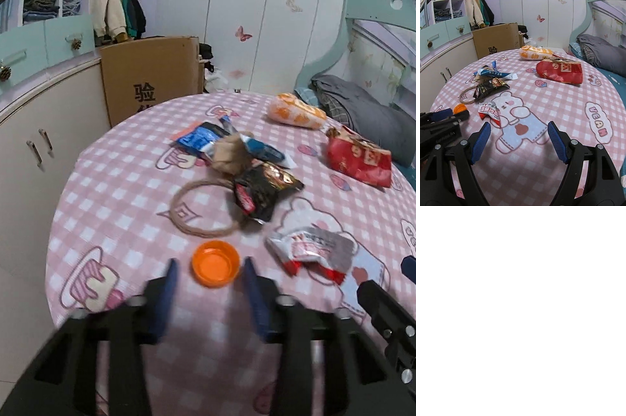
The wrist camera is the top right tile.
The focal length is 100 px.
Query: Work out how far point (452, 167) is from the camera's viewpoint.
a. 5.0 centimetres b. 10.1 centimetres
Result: b.
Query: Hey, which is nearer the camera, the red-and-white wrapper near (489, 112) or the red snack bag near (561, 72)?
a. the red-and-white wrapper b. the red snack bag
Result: a.
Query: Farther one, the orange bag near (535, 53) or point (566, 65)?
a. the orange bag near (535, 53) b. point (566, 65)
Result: a.
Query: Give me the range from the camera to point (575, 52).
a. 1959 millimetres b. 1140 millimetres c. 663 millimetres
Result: b.
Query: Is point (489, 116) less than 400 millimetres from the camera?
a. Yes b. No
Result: a.
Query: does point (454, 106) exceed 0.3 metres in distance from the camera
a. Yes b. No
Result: b.
